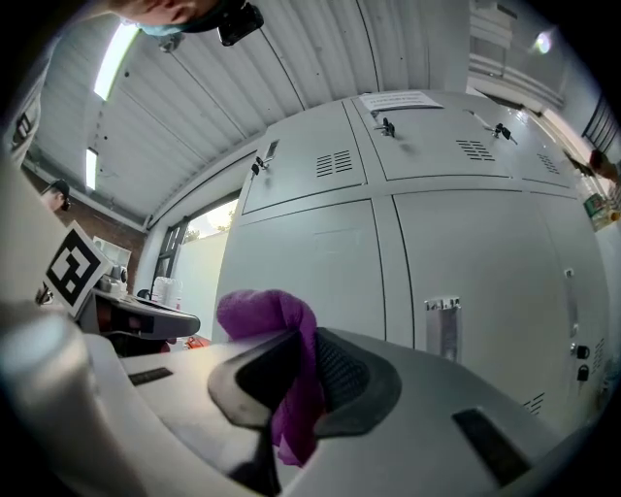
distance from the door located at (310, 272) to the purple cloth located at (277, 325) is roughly 9.9 cm
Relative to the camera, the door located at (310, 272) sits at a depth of 19.4 cm.
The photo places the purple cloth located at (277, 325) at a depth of 10.3 cm.
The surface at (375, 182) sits 20.4 cm from the camera.
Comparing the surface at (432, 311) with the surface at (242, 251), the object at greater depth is the surface at (242, 251).
